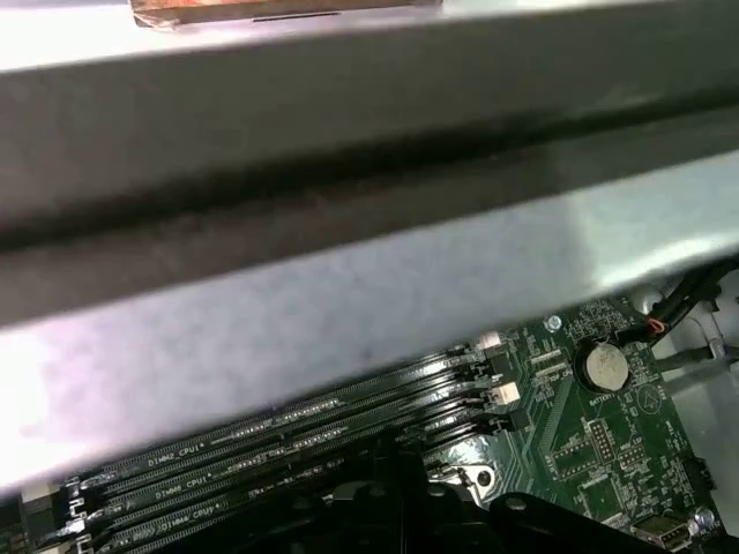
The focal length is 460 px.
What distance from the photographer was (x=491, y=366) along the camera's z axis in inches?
6.62

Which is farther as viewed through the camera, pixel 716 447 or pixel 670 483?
pixel 716 447

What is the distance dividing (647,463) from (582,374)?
0.153 feet

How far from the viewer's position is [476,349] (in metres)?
0.171

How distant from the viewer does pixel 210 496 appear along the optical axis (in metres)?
0.152

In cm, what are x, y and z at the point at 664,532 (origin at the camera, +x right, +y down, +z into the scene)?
(11.3, 9.5, 17.2)

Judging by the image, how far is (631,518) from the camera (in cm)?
18.3

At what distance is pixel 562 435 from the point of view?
0.185m

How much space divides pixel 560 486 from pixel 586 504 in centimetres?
1.3

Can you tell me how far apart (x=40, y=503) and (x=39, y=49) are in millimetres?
182

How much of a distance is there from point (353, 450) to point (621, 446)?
4.51 inches

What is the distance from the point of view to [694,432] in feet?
0.705

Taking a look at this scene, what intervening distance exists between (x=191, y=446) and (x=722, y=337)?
0.255m

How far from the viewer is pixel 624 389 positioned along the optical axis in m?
0.196

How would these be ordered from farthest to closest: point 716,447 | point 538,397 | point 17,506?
point 716,447, point 538,397, point 17,506

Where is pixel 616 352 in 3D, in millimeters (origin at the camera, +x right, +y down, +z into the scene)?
(105, 29, 193)

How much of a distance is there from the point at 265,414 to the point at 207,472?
2.6 cm

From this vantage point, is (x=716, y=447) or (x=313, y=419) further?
(x=716, y=447)

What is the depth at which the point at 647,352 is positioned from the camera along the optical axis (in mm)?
204

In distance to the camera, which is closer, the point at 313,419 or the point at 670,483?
the point at 313,419

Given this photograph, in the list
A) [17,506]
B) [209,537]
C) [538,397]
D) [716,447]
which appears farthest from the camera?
[716,447]

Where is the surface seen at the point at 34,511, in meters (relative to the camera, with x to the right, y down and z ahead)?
(-0.094, 0.065, 0.128)

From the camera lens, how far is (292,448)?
16.1 centimetres
